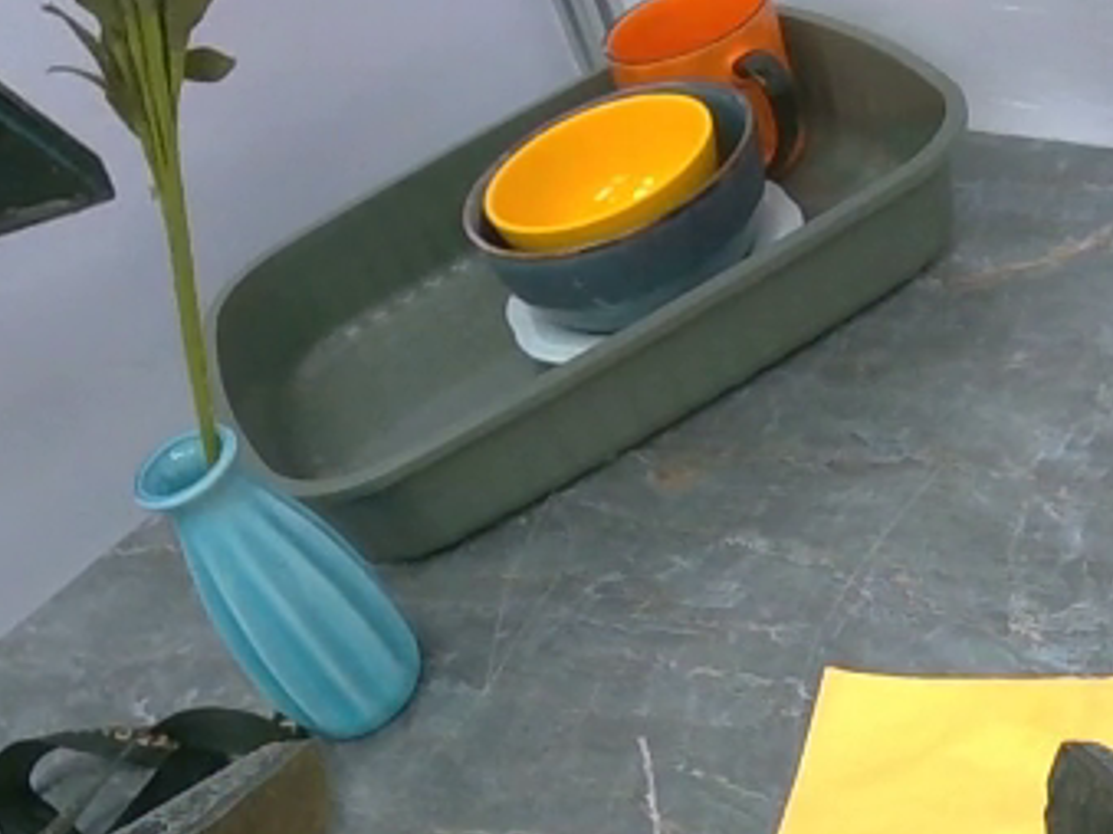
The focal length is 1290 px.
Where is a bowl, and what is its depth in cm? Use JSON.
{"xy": [615, 165], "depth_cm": 59.1}
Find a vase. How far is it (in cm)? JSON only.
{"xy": [293, 595], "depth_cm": 44.1}
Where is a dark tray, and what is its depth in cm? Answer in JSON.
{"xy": [382, 395], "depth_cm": 65.7}
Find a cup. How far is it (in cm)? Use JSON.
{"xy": [710, 27], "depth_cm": 64.4}
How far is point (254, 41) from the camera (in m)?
0.684
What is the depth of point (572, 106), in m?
0.696
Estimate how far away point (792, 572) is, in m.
0.477
